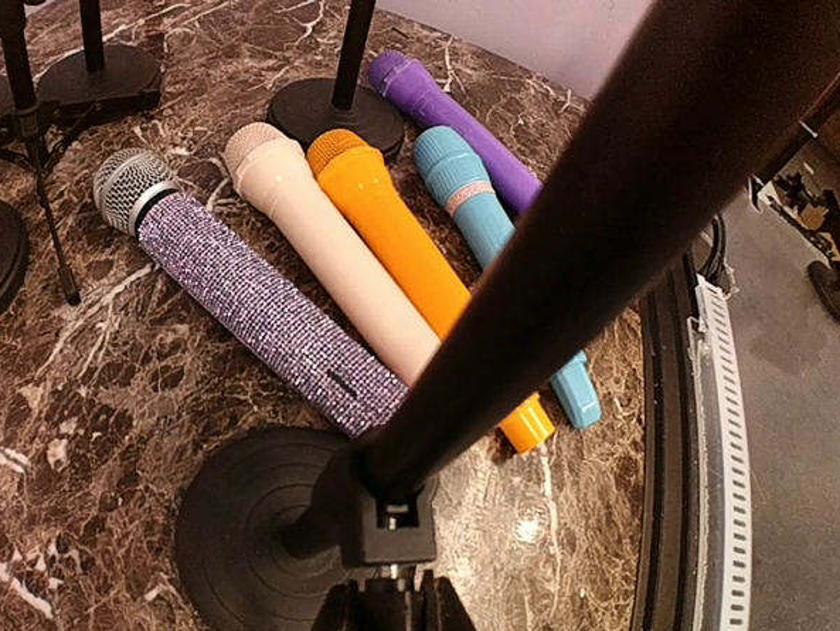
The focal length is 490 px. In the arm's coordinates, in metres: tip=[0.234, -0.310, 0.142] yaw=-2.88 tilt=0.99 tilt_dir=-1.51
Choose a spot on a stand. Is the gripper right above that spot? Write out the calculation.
Stand: pixel (312, 107)
Going straight down, the gripper lands at: (392, 599)
Error right in the picture ≈ -0.025 m
Error up in the picture ≈ 0.331 m
Picture right, in the arm's axes = (cos(yaw), sin(yaw)) = (cos(-2.88), sin(-2.88)) = (-0.966, -0.259)
Picture up, in the arm's axes = (-sin(yaw), cos(yaw)) = (0.259, -0.966)
Move = error right * picture right + error up * picture up = -0.025 * (-0.966, -0.259) + 0.331 * (0.259, -0.966) = (0.110, -0.313) m
New position = tip + move = (0.234, -0.310) + (0.110, -0.313) = (0.344, -0.623) m
Length of the move = sqrt(0.110^2 + (-0.313)^2) = 0.332 m
Lined up (within 0.02 m)? 0.332 >= 0.02, so no
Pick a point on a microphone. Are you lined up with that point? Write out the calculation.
Microphone: pixel (139, 199)
Going straight down, the gripper lands at: (392, 599)
Error right in the picture ≈ -0.111 m
Error up in the picture ≈ 0.184 m
Picture right, in the arm's axes = (cos(yaw), sin(yaw)) = (cos(-2.88), sin(-2.88)) = (-0.966, -0.259)
Picture up, in the arm's axes = (-sin(yaw), cos(yaw)) = (0.259, -0.966)
Move = error right * picture right + error up * picture up = -0.111 * (-0.966, -0.259) + 0.184 * (0.259, -0.966) = (0.155, -0.149) m
New position = tip + move = (0.234, -0.310) + (0.155, -0.149) = (0.389, -0.459) m
Length of the move = sqrt(0.155^2 + (-0.149)^2) = 0.215 m
Lined up (within 0.02 m)? 0.215 >= 0.02, so no
